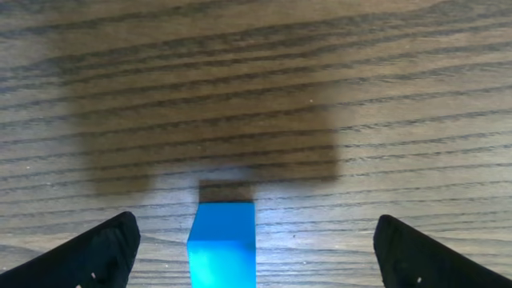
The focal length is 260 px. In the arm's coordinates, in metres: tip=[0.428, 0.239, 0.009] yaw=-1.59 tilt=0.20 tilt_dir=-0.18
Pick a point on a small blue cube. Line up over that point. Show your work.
Small blue cube: pixel (222, 245)
Spot straight below the gripper: (255, 222)
Offset right in the picture ≈ -0.012 m
Offset up in the picture ≈ -0.005 m
Picture right, in the arm's axes = (cos(yaw), sin(yaw)) = (cos(-1.59), sin(-1.59)) = (-0.019, -1.000)
Picture up, in the arm's axes = (-sin(yaw), cos(yaw)) = (1.000, -0.019)
Move = offset right * picture right + offset up * picture up = -0.012 * (-0.019, -1.000) + (-0.005) * (1.000, -0.019) = (-0.005, 0.012) m
New position = tip + move = (0.428, 0.239) + (-0.005, 0.012) = (0.423, 0.251) m
Distance to move = sqrt((-0.005)^2 + 0.012^2) = 0.013 m
Already lined up (within 0.02 m)? 0.013 < 0.02, so yes
